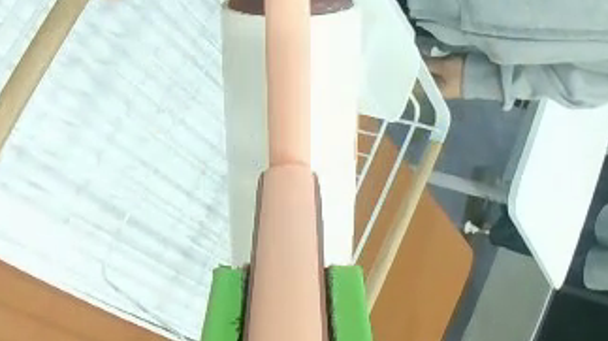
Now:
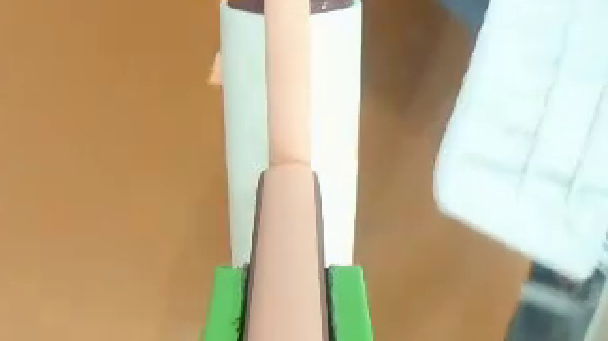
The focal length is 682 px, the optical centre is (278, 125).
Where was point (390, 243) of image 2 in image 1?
hidden
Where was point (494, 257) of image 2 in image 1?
out of view
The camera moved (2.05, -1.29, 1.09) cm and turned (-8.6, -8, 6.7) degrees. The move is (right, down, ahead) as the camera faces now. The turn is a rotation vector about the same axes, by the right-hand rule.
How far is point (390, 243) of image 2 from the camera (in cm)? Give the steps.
In image 1: hidden, so can't triangulate
Estimated depth ≈ 78.2 cm
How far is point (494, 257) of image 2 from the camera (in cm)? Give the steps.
In image 1: out of view, so can't triangulate
Estimated depth ≈ 99.0 cm
